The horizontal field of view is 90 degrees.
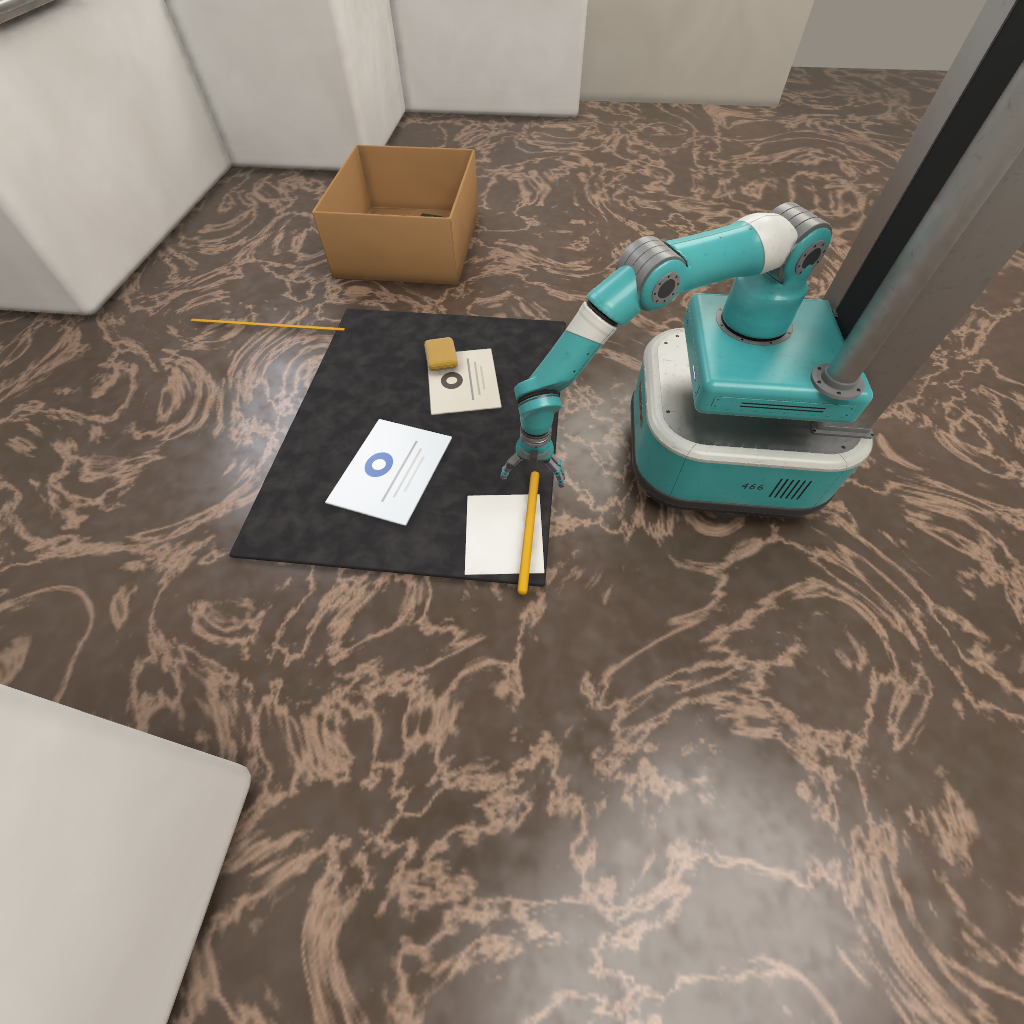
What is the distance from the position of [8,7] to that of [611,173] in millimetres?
2012

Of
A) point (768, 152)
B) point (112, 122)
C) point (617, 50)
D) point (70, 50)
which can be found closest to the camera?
point (70, 50)

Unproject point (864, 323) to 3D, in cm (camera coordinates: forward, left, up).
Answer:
(81.0, -56.1, 30.0)

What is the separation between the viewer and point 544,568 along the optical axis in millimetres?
1159

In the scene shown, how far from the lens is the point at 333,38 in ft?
6.279

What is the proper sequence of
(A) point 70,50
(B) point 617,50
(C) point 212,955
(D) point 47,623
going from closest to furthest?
(C) point 212,955 < (D) point 47,623 < (A) point 70,50 < (B) point 617,50

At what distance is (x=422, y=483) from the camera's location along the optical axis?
4.226 feet

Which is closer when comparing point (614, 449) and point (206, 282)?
point (614, 449)

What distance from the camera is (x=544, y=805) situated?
907 millimetres

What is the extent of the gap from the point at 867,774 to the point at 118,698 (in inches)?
56.77

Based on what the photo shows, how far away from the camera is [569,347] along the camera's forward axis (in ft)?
2.705

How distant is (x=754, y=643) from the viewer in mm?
1070

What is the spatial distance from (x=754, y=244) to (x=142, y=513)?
1448mm

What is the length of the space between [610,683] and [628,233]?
1754 millimetres

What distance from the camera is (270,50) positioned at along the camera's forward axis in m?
1.964

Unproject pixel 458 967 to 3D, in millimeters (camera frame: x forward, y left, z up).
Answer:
(786, 83, -703)

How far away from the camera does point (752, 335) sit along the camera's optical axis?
3.203 ft

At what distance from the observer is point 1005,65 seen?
67.0cm

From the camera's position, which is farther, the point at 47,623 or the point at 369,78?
the point at 369,78

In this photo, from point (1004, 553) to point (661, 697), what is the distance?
91.0 centimetres

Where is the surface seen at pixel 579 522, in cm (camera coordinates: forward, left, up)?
(124.3, -16.5, -2.6)

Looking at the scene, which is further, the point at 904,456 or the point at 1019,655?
the point at 904,456

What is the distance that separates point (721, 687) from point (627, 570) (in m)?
0.305
